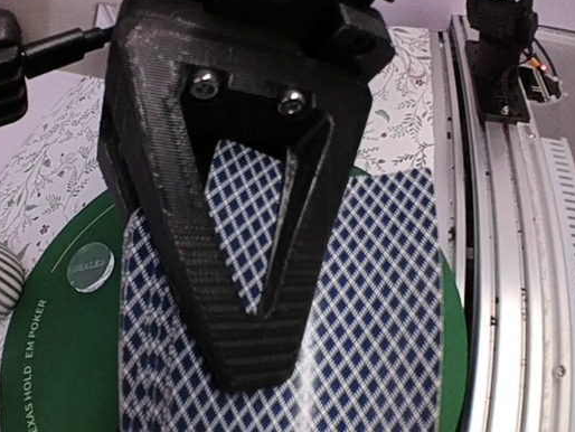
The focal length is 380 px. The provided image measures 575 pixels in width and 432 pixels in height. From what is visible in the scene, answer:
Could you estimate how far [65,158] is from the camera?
0.532 metres

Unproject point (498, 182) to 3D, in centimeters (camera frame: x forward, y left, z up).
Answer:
(36.0, -22.2, 3.5)

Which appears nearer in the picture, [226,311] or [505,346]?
[226,311]

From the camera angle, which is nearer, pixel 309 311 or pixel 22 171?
pixel 309 311

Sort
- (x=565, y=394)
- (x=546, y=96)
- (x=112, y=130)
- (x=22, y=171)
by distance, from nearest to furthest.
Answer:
(x=112, y=130) < (x=565, y=394) < (x=546, y=96) < (x=22, y=171)

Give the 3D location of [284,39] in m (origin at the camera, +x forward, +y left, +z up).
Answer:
(0.087, 0.000, 0.043)

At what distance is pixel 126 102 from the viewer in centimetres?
7.0

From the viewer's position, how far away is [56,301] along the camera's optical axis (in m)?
0.365

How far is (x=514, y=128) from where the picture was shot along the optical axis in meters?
0.402

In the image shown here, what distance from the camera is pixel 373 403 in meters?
0.070

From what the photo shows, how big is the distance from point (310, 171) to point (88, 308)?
1.169ft

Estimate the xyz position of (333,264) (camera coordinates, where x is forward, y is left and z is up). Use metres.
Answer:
(0.083, -0.010, -0.011)

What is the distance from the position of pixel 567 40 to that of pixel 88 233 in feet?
2.695

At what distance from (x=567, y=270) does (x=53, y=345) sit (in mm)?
515

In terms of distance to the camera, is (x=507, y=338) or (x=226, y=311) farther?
(x=507, y=338)

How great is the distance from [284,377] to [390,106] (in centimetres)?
44.4

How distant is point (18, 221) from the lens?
46.7cm

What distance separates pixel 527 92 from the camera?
435 mm

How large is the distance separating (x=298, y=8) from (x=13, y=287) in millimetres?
438

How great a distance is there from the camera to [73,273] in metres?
0.376

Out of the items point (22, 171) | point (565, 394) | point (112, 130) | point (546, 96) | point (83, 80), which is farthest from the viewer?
point (83, 80)

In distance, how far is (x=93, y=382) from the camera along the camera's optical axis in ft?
0.994

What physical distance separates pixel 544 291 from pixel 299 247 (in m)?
0.308
